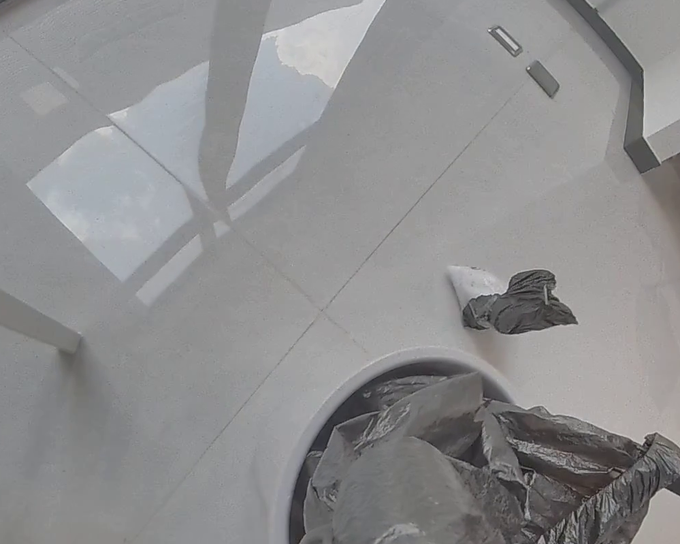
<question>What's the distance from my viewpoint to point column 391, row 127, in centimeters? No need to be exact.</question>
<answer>roughly 63 centimeters</answer>
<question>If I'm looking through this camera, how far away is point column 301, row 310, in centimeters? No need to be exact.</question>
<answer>roughly 45 centimeters</answer>
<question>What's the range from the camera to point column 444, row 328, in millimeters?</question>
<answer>roughly 530 millimeters</answer>
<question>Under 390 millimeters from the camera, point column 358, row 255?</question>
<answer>nope</answer>
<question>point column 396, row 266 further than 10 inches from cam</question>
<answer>yep</answer>
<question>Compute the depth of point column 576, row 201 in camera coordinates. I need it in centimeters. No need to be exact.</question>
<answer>roughly 82 centimeters</answer>
